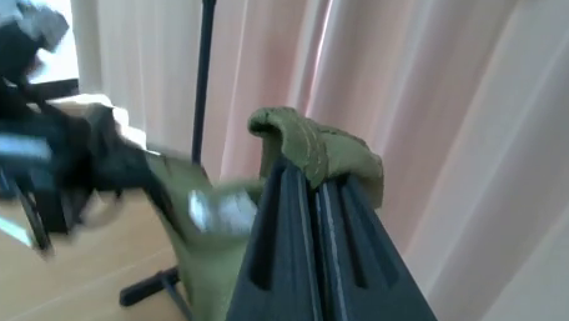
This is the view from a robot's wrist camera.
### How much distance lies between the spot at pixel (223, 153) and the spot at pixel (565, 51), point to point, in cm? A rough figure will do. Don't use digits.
seventy-nine centimetres

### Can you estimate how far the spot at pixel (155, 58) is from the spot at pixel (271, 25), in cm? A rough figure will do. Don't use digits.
forty-five centimetres

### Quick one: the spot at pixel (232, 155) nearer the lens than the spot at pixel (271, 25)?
no

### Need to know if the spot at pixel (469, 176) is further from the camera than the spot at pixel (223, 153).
no

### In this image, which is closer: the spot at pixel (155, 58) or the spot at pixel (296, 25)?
the spot at pixel (296, 25)

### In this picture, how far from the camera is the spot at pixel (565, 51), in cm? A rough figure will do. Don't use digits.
fifty-three centimetres

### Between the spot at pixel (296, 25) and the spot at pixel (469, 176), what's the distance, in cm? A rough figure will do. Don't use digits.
forty-one centimetres

